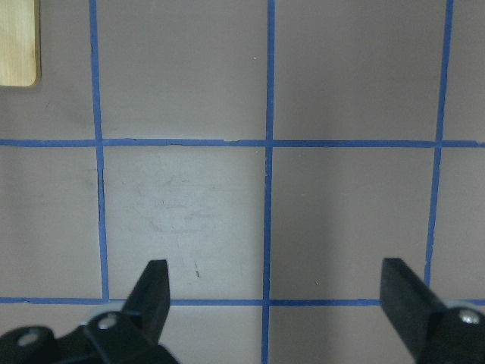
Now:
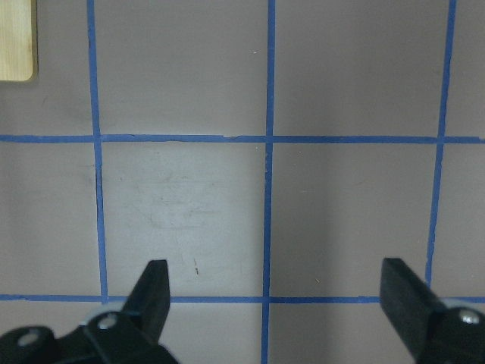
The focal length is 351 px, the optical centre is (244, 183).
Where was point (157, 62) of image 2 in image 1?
[158, 67]
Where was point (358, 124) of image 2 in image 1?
[357, 128]
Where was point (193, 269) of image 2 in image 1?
[194, 272]
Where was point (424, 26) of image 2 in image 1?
[422, 31]
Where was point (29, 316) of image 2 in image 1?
[31, 319]
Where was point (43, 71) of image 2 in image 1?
[46, 76]
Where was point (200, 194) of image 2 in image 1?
[201, 197]
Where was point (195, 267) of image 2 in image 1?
[196, 270]
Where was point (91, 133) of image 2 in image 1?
[93, 138]
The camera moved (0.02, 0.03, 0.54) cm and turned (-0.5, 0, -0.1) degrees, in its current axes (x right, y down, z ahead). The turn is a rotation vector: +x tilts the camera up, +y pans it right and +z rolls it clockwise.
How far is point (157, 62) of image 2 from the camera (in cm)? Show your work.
Same point in image 1: (158, 67)
Lens distortion: small
With the camera's turn undone = (158, 67) rotated by (0.5, 0, 0.1) degrees = (158, 63)
Shift in x = 158 - 157 = 1 px, too small to triangulate
Depth ≈ 48.0 cm
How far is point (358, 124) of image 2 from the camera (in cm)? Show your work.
Same point in image 1: (357, 128)
Lens distortion: small
With the camera's turn undone = (357, 128) rotated by (0.5, 0, 0.1) degrees = (357, 125)
Shift in x = 357 - 358 = -1 px, too small to triangulate
Depth ≈ 49.1 cm
